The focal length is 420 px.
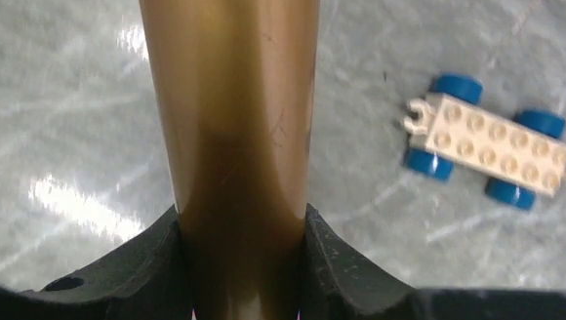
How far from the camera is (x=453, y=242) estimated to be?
29.0cm

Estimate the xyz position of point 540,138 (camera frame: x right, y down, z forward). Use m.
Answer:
(0.154, -0.013, 0.256)

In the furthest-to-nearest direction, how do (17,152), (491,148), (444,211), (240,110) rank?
(444,211)
(491,148)
(17,152)
(240,110)

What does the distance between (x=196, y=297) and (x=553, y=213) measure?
0.286 meters

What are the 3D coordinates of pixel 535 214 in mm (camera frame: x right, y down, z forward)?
(178, 38, 301)

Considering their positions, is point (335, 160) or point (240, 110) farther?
point (335, 160)

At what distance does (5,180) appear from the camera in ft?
0.735

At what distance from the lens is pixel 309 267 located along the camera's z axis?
0.099 meters

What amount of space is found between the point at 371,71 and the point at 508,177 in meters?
0.104

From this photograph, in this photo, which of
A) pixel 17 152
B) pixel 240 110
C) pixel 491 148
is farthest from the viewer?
pixel 491 148

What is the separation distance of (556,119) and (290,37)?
0.807ft

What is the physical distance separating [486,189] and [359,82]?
0.117 metres

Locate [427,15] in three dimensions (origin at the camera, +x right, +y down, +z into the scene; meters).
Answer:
(0.088, -0.088, 0.258)

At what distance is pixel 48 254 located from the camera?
0.236m

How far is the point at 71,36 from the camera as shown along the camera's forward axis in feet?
0.718

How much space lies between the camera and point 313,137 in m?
0.257

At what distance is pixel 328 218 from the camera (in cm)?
26.8

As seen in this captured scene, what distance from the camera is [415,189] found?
27.7cm

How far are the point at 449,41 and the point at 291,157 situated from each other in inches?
8.32

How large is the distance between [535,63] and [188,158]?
273 millimetres

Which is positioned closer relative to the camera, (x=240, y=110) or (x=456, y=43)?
(x=240, y=110)

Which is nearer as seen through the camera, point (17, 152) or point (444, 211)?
point (17, 152)

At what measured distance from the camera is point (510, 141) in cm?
25.2
